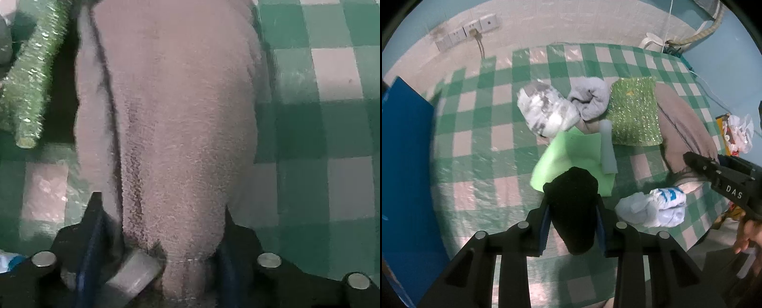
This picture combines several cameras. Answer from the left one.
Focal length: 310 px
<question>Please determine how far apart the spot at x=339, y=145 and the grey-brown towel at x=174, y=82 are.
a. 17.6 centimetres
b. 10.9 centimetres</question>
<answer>b</answer>
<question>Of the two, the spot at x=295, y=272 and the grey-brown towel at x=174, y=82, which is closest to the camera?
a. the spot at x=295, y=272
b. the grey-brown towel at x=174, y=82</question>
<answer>a</answer>
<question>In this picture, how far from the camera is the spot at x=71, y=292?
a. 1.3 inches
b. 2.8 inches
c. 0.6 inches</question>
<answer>b</answer>
